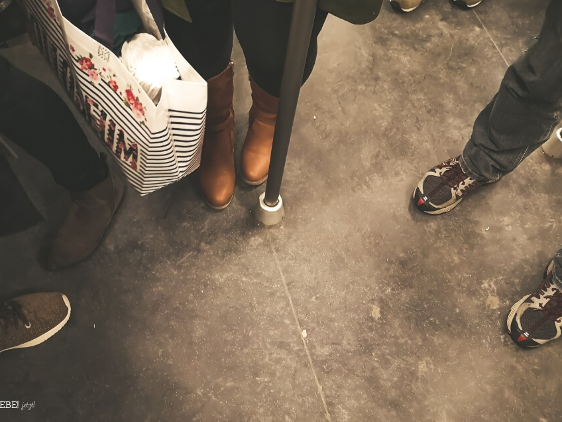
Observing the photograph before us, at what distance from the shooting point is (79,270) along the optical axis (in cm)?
96

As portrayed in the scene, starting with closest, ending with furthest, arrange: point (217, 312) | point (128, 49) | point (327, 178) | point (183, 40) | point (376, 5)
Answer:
1. point (376, 5)
2. point (128, 49)
3. point (183, 40)
4. point (217, 312)
5. point (327, 178)

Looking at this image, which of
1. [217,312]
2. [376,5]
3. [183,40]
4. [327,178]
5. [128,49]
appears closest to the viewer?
[376,5]

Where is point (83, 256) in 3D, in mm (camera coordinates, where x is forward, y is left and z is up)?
(952, 450, -104)

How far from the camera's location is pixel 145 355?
0.89m

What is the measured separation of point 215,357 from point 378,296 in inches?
15.4

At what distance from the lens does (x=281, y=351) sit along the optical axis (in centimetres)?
90

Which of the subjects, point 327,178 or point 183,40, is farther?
point 327,178

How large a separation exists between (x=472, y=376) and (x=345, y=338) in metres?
0.28

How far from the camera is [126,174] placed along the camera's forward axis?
0.80 meters

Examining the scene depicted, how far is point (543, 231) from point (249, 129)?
794 millimetres

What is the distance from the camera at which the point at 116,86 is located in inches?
24.1

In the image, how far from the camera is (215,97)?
89cm

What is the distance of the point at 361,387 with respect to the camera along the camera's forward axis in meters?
0.88

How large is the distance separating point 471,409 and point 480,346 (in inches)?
5.3

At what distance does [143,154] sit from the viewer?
706mm

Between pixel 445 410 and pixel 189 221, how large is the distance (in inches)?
27.7

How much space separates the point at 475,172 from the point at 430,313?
36 centimetres

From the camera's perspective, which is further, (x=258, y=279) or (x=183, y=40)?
(x=258, y=279)

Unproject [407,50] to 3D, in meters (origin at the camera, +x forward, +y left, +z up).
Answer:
(1.34, -0.41, 0.51)

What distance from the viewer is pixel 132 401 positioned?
2.78 ft

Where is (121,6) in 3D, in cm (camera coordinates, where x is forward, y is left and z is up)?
(61, 23, 30)
